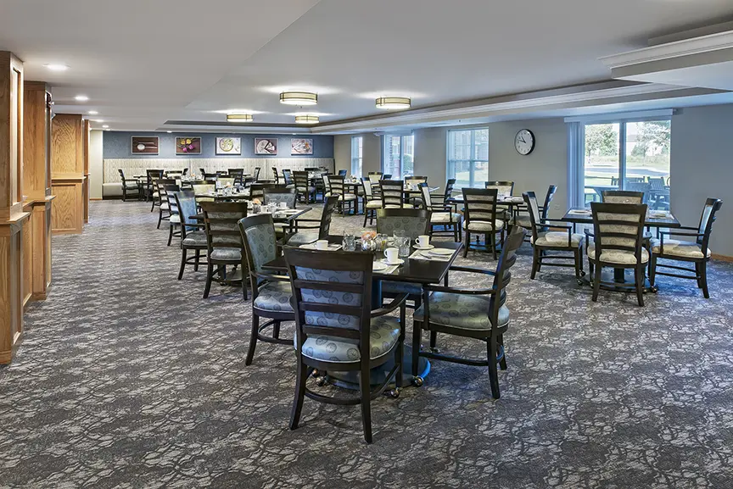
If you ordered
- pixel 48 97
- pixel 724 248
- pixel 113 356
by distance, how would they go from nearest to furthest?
pixel 113 356, pixel 48 97, pixel 724 248

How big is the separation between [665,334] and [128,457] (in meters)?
3.73

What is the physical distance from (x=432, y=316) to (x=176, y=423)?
1.43 meters

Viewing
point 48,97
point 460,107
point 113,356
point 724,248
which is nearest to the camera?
point 113,356

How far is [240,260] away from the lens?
207 inches

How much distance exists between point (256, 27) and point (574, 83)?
6.13 meters

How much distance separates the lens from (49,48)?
403cm

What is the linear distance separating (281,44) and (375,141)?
12.0 metres

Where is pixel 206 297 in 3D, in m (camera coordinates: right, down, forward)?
(-1.47, 0.48, 5.38)

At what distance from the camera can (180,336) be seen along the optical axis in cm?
425

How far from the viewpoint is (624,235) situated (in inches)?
205

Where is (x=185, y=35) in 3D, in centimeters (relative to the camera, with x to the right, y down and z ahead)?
(-112, -130, 362)

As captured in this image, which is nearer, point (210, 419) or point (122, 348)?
point (210, 419)

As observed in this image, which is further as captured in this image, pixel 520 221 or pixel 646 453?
pixel 520 221

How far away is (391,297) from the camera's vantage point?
4074 millimetres

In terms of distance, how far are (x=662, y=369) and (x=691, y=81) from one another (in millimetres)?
3404

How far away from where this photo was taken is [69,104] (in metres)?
8.37

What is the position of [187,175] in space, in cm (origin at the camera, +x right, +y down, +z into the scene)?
(-487, -189, 1588)

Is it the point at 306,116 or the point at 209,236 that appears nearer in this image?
the point at 209,236

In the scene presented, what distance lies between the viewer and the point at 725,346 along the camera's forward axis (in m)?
4.05

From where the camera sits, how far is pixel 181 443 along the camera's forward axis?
105 inches

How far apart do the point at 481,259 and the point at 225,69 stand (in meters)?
3.98

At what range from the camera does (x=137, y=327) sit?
4488 millimetres
